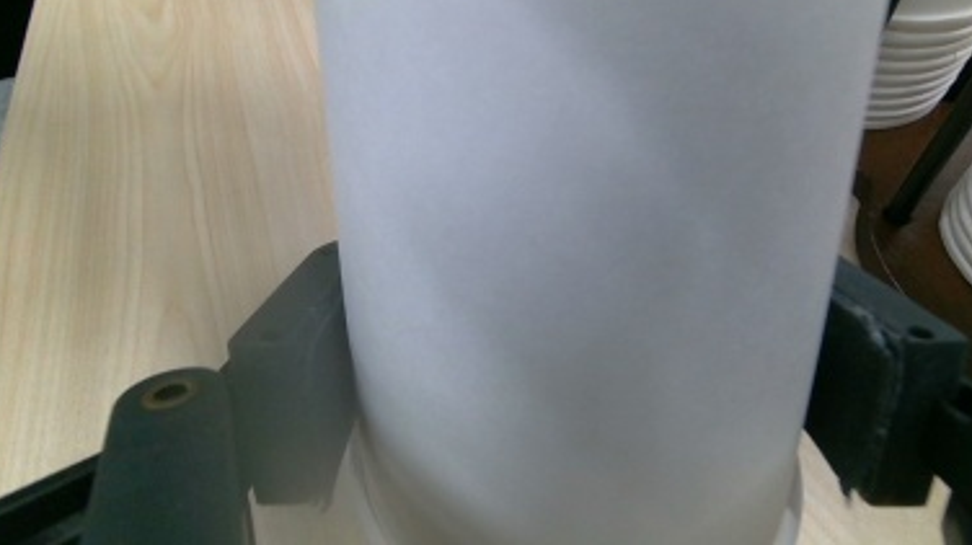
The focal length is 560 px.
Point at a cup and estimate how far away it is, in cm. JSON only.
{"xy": [588, 207], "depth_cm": 4.9}
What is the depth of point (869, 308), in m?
0.068
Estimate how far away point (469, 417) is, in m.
0.061
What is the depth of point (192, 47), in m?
0.298
